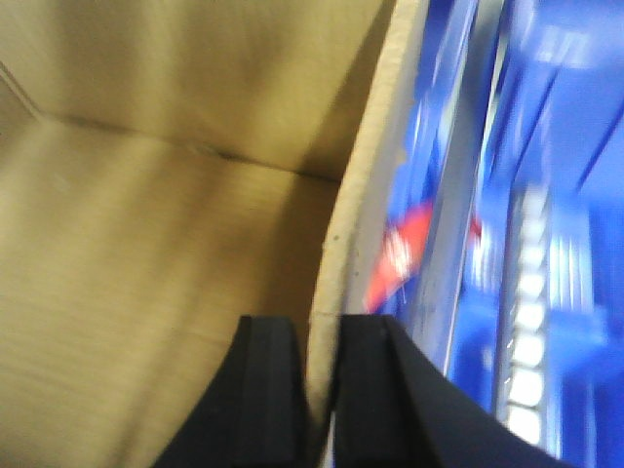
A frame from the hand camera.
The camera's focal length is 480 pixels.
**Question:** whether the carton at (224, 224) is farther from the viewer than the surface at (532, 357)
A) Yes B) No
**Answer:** B)

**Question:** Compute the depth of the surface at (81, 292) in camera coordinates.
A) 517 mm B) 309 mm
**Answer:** B)

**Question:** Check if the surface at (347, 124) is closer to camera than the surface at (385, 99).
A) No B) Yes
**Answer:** A)

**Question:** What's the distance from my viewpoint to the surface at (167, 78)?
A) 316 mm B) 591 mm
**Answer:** A)

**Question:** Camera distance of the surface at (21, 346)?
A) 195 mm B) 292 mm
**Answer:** B)

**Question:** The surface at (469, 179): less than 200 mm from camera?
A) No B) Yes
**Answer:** A)

